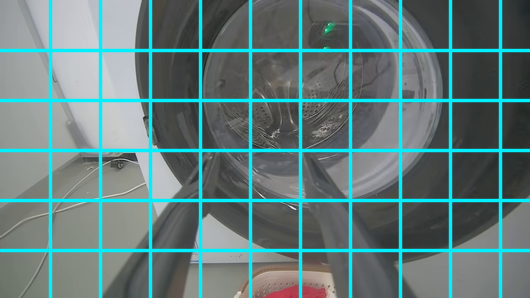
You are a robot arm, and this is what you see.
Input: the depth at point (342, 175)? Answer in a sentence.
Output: Point (342, 175) is at a depth of 40.7 centimetres.
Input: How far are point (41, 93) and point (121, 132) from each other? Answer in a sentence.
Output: Going straight from point (41, 93) to point (121, 132) covers 34.5 centimetres.
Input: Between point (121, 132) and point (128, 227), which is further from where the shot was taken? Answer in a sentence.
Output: As for point (128, 227) and point (121, 132), the farther away is point (121, 132).
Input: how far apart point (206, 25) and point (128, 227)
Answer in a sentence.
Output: Measured in 3D, the distance from point (206, 25) to point (128, 227) is 75.1 centimetres.
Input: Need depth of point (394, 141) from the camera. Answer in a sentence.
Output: The picture puts point (394, 141) at a depth of 38.8 centimetres.
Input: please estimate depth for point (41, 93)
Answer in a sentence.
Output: The camera sees point (41, 93) at a depth of 82.6 centimetres.
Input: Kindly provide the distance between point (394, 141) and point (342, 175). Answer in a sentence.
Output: The distance from point (394, 141) to point (342, 175) is 11.8 centimetres.
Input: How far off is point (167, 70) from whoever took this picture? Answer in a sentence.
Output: In this image, the depth of point (167, 70) is roughly 29.4 centimetres.
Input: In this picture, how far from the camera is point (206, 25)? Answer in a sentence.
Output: The camera sees point (206, 25) at a depth of 28.3 centimetres.
